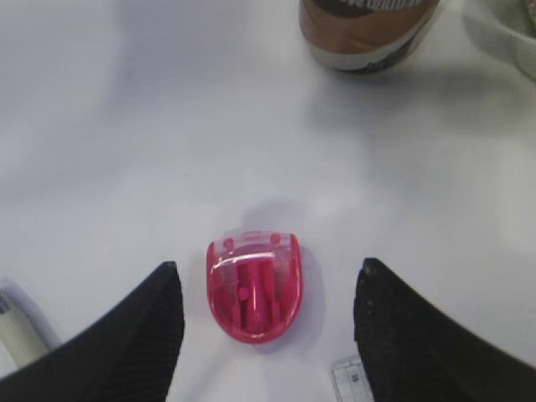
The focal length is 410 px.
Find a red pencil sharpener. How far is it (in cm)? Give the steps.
Pixel: (254, 267)
Endpoints: (255, 231), (255, 342)
Size in the image = 342 - 231 = 111 px
True size ≈ 4.2 cm
Distance = focal length * true size / size in the image = 410 * 4.2 / 111 = 15.5 cm
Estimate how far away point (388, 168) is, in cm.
18.4
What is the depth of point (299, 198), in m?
0.181
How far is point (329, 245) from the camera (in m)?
0.175
